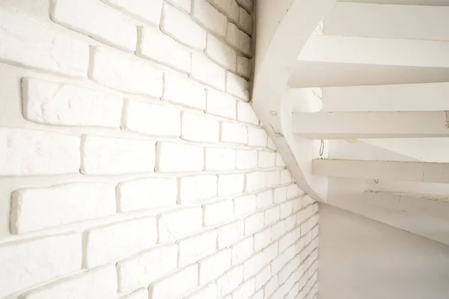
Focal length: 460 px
Prompt: Tell me the distance from the viewpoint to the brick located at (60, 205).
1: 725 mm
2: 180 mm
3: 361 mm
4: 1453 mm
Response: 1

